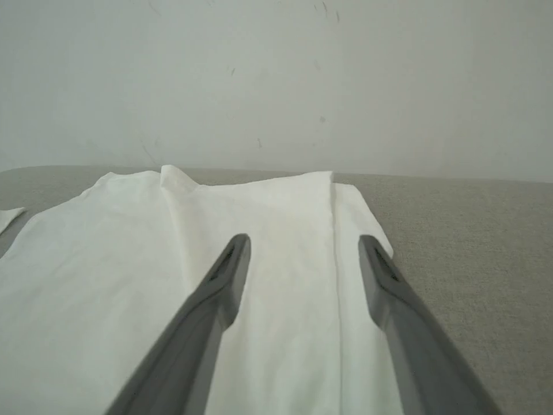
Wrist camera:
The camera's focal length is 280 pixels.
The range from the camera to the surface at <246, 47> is 18 inches.
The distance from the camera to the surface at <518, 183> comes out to 14 inches.
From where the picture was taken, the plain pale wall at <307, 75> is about 18 inches away.
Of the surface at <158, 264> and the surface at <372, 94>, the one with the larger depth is the surface at <372, 94>.
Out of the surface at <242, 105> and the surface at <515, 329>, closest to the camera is the surface at <515, 329>.
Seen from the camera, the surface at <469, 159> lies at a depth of 18 inches.
